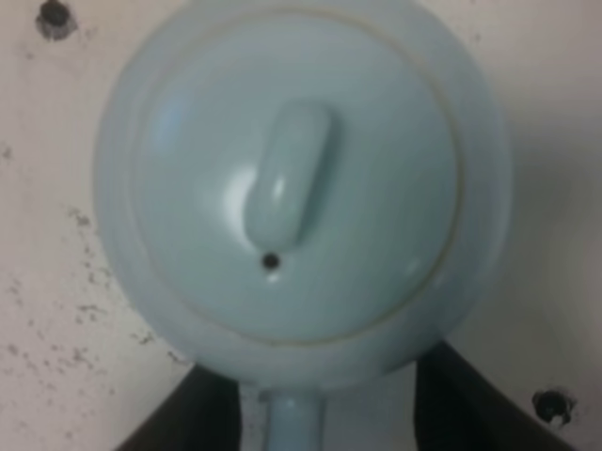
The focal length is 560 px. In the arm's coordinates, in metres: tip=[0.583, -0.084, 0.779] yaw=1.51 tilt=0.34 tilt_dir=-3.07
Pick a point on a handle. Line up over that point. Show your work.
Handle: at (278, 197)
Where the gripper would land: (322, 374)
Gap right in the image ≈ -0.005 m
Gap up in the image ≈ 0.038 m
Image right, in the arm's axes = (cos(yaw), sin(yaw)) = (cos(1.51), sin(1.51)) = (0.061, 0.998)
Image up, in the arm's axes = (-sin(yaw), cos(yaw)) = (-0.998, 0.061)
Move = gap right · image right + gap up · image up = -0.005 · (0.061, 0.998) + 0.038 · (-0.998, 0.061) = (-0.038, -0.003) m
Goal = tip + move = (0.583, -0.084) + (-0.038, -0.003) = (0.545, -0.087) m
Length of the move = √((-0.038)² + (-0.003)²) = 0.038 m
Lined up before the move (within 0.02 m)? 0.038 ≥ 0.02, so no
